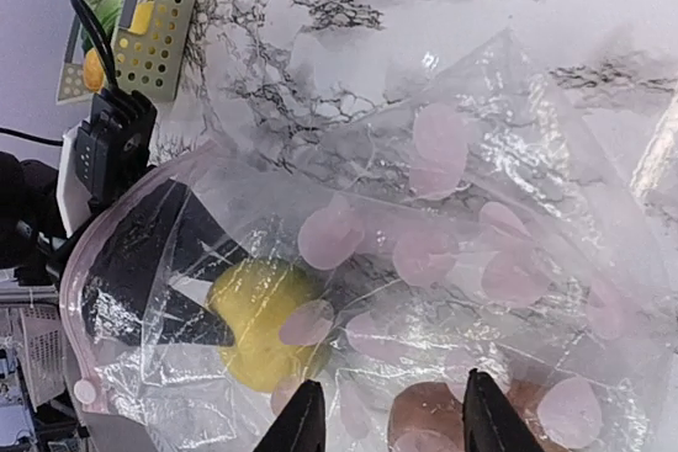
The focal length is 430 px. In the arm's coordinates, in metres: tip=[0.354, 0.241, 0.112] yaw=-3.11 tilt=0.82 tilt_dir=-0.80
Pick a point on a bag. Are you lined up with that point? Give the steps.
Bag: pixel (493, 198)
Going straight down, the gripper lands at: (521, 321)
Offset right in the image ≈ -0.014 m
Offset up in the image ≈ 0.055 m
Image right, in the arm's axes = (cos(yaw), sin(yaw)) = (cos(-3.11), sin(-3.11)) = (-1.000, -0.032)
Image up, in the arm's axes = (-sin(yaw), cos(yaw)) = (0.032, -1.000)
Move = offset right × image right + offset up × image up = -0.014 × (-1.000, -0.032) + 0.055 × (0.032, -1.000) = (0.016, -0.055) m
Goal = tip + move = (0.354, 0.241) + (0.016, -0.055) = (0.370, 0.186) m
Length of the move = √(0.016² + (-0.055)²) = 0.057 m
Lined up (within 0.02 m)? 0.057 ≥ 0.02, so no
